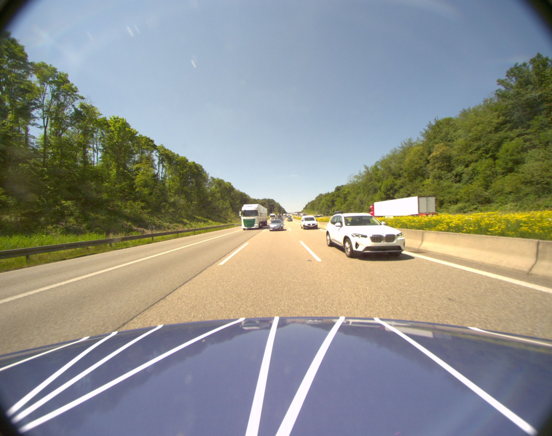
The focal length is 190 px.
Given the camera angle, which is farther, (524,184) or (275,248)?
(524,184)

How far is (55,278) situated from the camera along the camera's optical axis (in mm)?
6352

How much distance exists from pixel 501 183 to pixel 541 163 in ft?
13.7

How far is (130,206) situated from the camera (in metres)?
40.9

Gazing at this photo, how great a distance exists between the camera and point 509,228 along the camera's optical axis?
5.92 m

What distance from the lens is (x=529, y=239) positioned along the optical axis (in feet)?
16.3

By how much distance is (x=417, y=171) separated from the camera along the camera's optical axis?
181 feet

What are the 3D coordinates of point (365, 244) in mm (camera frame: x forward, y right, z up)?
(7837, 3577, -971)

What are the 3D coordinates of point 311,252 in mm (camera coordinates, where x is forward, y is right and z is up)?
(9184, 1632, -1524)

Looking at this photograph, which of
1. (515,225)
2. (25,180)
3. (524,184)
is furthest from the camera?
(524,184)

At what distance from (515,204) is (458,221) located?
3464 cm

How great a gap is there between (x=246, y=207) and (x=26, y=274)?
903 inches

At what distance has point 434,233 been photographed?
8.44 m

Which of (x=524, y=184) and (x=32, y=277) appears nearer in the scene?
(x=32, y=277)

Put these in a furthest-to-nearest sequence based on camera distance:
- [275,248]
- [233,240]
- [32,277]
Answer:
[233,240], [275,248], [32,277]

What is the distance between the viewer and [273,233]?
20716mm

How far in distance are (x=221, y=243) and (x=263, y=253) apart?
5.75 m

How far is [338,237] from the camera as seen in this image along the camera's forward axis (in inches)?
326

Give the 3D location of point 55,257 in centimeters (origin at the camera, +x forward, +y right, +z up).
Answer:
(932, -1065, -178)

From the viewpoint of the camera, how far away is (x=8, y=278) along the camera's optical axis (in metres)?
6.53

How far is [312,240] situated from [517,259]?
9.40 m

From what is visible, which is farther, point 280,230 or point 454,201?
point 454,201

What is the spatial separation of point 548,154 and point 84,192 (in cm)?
7075
